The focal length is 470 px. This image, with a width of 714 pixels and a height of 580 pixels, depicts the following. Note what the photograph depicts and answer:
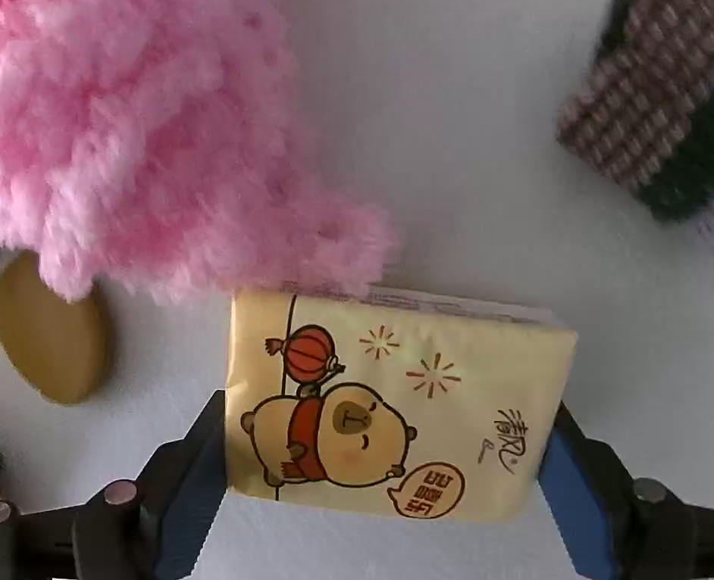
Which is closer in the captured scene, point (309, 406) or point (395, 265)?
point (309, 406)

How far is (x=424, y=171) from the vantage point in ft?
0.382

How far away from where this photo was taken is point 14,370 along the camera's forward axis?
132mm

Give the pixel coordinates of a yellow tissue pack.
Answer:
[394,405]

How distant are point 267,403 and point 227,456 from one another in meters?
0.017

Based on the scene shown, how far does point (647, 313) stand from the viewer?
0.118m

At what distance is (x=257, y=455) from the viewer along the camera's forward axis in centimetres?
9.0

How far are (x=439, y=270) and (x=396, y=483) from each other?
0.182ft

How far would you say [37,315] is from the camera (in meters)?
0.120

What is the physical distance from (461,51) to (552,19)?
0.092ft

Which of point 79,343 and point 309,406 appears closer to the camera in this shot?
point 309,406

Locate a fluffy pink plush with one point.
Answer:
(90, 26)

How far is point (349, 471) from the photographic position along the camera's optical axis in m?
0.090

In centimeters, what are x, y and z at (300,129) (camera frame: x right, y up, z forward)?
(-1.4, 4.0, 11.1)

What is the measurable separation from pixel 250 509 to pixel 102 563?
0.280 feet

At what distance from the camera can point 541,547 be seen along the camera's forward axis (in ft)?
0.422

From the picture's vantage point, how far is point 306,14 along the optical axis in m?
0.109

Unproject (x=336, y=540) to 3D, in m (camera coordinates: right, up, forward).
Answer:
(-0.007, -0.080, 0.133)

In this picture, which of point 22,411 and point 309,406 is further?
point 22,411
